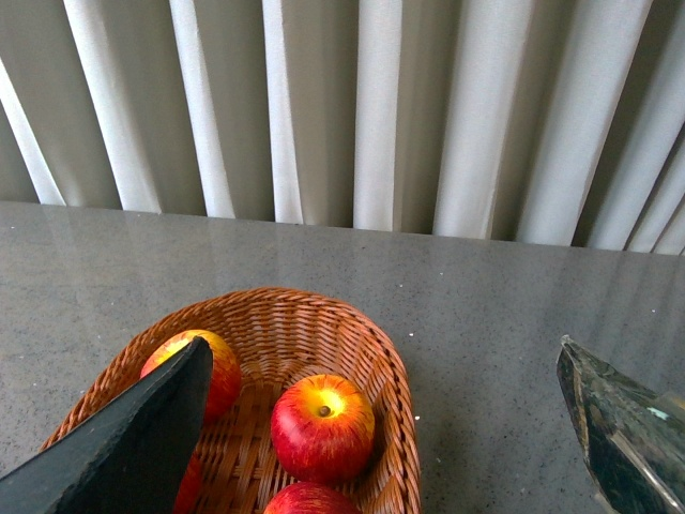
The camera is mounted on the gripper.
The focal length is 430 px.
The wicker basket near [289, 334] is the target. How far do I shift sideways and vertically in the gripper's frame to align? left by 6.0 centimetres / down by 20.1 centimetres
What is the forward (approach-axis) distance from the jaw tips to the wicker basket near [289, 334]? 25.0 centimetres
